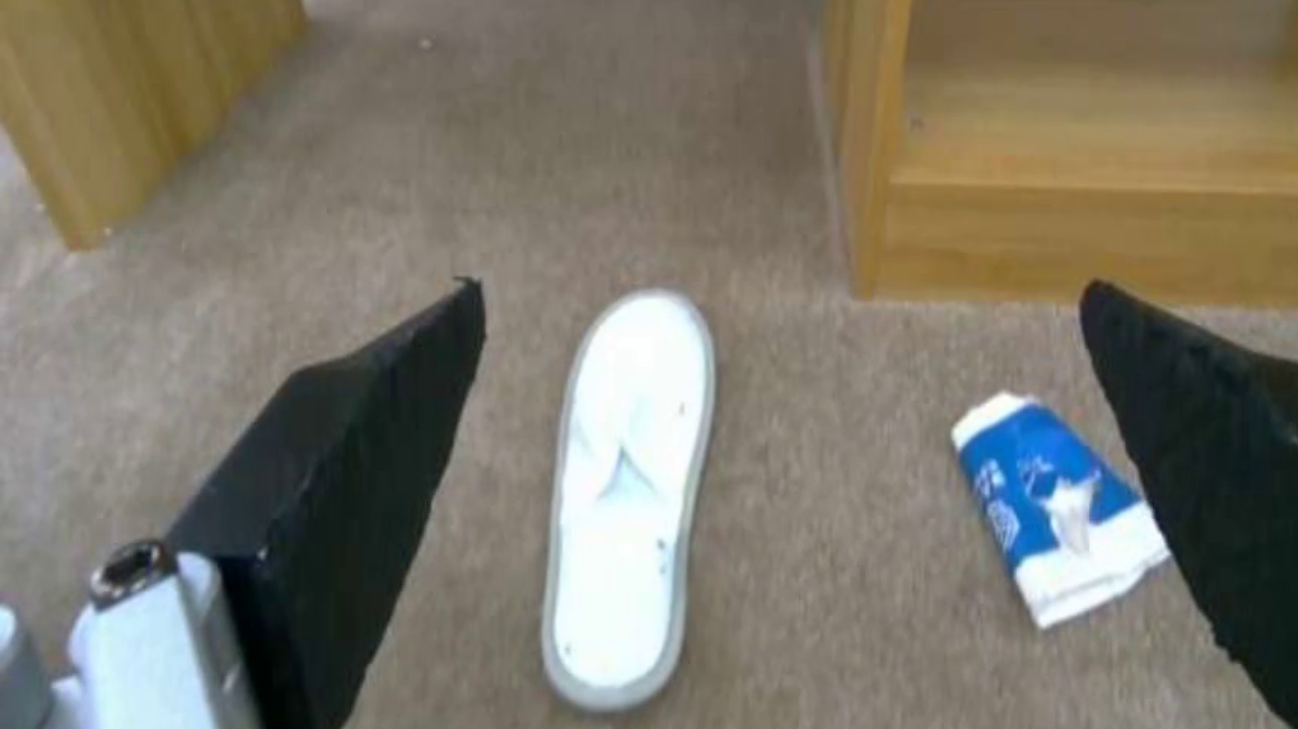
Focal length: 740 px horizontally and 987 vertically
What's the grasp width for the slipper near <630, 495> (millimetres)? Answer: 92 millimetres
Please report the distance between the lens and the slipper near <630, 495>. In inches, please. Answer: 18.5 inches
